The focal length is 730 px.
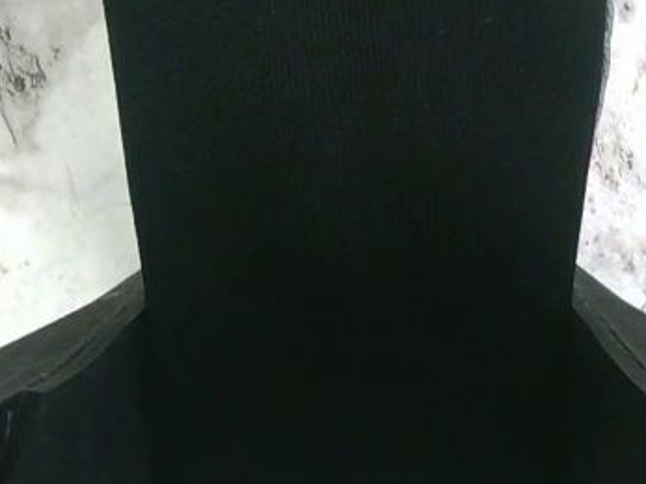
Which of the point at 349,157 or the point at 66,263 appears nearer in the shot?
the point at 349,157

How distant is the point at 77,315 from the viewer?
0.11m

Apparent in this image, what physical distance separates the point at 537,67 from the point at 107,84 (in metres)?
0.10

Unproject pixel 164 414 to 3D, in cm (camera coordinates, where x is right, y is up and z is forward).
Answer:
(-2.4, -2.6, 11.7)

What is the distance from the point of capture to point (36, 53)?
15.2cm

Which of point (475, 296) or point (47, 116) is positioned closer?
point (475, 296)

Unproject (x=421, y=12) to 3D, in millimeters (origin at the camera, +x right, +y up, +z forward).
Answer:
(12, 28, 86)

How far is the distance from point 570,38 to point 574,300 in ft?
0.13

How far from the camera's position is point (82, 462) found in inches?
3.62

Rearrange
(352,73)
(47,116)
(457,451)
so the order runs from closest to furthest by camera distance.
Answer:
(352,73) < (457,451) < (47,116)

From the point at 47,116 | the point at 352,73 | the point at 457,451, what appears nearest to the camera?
the point at 352,73

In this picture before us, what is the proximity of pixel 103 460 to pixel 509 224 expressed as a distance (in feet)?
0.20

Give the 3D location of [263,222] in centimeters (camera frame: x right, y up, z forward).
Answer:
(-0.8, 0.3, 9.9)

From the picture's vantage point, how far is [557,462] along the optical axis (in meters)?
0.11

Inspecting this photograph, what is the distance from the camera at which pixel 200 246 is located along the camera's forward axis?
4.02 inches

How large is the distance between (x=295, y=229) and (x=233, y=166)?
0.01 metres

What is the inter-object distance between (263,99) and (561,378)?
2.36 inches

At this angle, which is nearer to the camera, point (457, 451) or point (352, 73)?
point (352, 73)

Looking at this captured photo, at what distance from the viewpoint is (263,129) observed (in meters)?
0.09

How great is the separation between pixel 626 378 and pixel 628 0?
8.3 cm

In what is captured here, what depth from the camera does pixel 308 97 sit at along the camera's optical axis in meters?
0.09

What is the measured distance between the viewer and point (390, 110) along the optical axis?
0.09 metres

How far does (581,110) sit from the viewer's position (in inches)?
3.59
